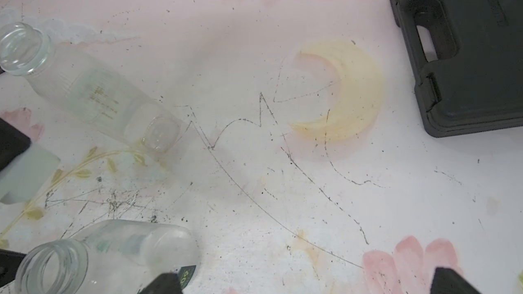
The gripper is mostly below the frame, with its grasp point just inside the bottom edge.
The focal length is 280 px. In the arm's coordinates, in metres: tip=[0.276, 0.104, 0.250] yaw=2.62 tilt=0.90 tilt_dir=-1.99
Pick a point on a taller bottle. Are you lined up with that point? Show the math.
Taller bottle: at (84, 88)
Spot straight below the gripper: (331, 271)
Gap right in the image ≈ -0.223 m
Gap up in the image ≈ 0.146 m
Image right, in the arm's axes = (cos(yaw), sin(yaw)) = (cos(2.62), sin(2.62)) = (-0.867, 0.498)
Image up, in the arm's axes = (-sin(yaw), cos(yaw)) = (-0.498, -0.867)
Move = gap right × image right + gap up × image up = -0.223 × (-0.867, 0.498) + 0.146 × (-0.498, -0.867) = (0.121, -0.238) m
Target = tip + move = (0.276, 0.104) + (0.121, -0.238) = (0.397, -0.134) m
Distance to move = √(0.121² + (-0.238)²) = 0.267 m
Lined up (within 0.02 m)? 0.267 ≥ 0.02, so no
